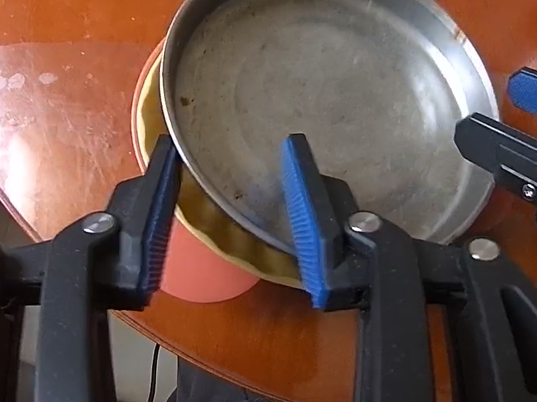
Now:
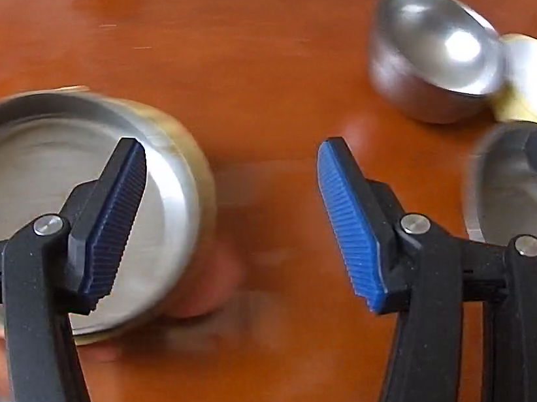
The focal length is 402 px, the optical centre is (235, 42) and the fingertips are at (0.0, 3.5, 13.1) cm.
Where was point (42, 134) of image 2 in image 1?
[297, 11]
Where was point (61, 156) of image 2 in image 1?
[328, 35]
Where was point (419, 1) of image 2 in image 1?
out of view
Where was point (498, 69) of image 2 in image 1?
out of view
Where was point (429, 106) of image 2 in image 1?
out of view
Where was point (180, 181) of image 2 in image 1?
[477, 73]
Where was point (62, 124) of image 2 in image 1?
[322, 0]
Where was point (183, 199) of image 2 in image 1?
[482, 91]
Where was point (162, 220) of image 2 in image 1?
[456, 112]
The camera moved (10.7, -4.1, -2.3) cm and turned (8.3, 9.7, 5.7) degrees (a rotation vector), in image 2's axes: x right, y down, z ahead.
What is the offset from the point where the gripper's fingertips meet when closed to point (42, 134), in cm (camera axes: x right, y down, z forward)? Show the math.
Match in image 1: (297, 11)
Lens distortion: too large to triangulate
Depth by eye ≈ 21.0 cm
Right of the camera ≈ -11.2 cm
Down from the camera ≈ 5.3 cm
From the fingertips = (right, down, depth) − fingertips = (-11.2, 5.3, 21.0) − (0.0, 3.5, 13.1) = (-11.2, 1.8, 7.9) cm
Would closing now pinch that exact spot? no
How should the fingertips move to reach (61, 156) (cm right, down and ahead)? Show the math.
Match in image 1: (328, 35)
Lens distortion: too large to triangulate
Depth by eye ≈ 20.6 cm
Right of the camera ≈ -9.9 cm
Down from the camera ≈ 6.4 cm
From the fingertips = (right, down, depth) − fingertips = (-9.9, 6.4, 20.6) − (0.0, 3.5, 13.1) = (-9.9, 2.9, 7.5) cm
Would closing now pinch that exact spot? no
